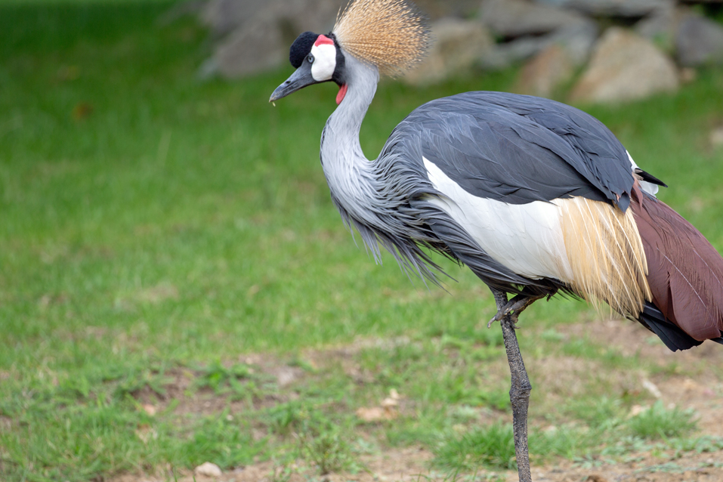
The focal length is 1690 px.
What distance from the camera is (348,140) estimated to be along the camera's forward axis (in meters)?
6.81

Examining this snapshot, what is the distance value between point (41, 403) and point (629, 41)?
11.5m

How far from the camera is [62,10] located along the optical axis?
29557 millimetres

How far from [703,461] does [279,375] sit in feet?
9.01

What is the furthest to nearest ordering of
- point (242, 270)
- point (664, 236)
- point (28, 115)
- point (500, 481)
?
point (28, 115), point (242, 270), point (500, 481), point (664, 236)

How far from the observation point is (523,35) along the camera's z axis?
21.6 meters

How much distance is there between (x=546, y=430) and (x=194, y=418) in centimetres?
186

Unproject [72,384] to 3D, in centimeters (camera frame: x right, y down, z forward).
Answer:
(-155, 77, 904)

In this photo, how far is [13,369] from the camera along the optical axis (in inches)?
375

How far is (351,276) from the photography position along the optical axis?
40.0 ft

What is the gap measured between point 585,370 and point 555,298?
42.9 inches

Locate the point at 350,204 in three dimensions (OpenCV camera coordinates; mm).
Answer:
(-42, -147, 6756)

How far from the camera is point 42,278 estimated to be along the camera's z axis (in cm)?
1242

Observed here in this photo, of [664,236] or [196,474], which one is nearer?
[664,236]

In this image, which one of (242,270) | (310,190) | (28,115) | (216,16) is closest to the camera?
(242,270)

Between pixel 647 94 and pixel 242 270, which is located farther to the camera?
pixel 647 94

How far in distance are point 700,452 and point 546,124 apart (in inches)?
92.6

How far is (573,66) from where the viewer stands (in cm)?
1935

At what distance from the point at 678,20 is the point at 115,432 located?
13.3 m

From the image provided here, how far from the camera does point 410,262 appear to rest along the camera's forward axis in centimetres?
694

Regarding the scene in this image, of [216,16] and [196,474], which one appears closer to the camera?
[196,474]

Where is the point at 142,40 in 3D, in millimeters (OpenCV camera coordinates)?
(-3343, -3060, 25748)

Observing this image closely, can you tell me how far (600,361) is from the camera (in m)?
9.85
